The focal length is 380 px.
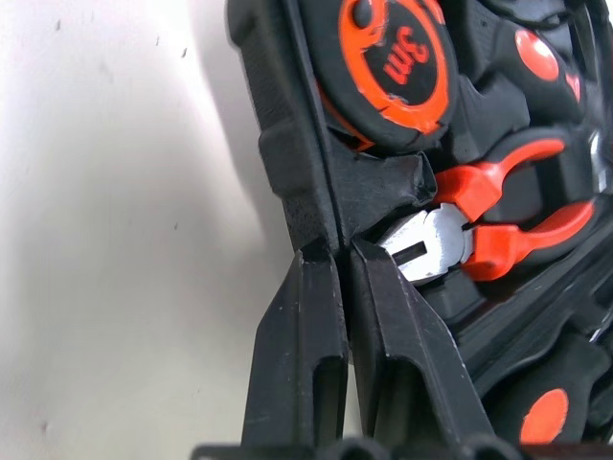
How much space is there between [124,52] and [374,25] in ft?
0.282

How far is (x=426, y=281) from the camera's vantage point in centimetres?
12.3

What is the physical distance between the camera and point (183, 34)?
143mm

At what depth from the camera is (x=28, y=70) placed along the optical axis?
0.112 m

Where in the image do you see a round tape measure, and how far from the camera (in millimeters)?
[398, 57], 107 millimeters

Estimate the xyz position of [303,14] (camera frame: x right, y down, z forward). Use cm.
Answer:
(-0.1, -5.3, 9.2)

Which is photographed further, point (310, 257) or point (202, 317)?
point (202, 317)

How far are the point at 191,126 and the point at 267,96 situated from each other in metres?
0.046

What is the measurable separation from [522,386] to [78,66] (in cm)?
18.7

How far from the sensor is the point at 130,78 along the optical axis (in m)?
0.127

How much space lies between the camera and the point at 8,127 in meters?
0.104

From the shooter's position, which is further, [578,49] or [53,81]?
[578,49]

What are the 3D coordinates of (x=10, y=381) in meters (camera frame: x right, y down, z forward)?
(-0.068, 0.034, 0.086)

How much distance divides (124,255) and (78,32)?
0.258 ft

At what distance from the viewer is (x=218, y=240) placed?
0.394 ft

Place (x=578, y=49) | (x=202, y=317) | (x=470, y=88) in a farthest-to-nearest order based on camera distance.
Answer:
(x=578, y=49) > (x=470, y=88) > (x=202, y=317)

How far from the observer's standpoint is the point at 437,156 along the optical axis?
132mm

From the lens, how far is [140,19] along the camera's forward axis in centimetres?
13.7
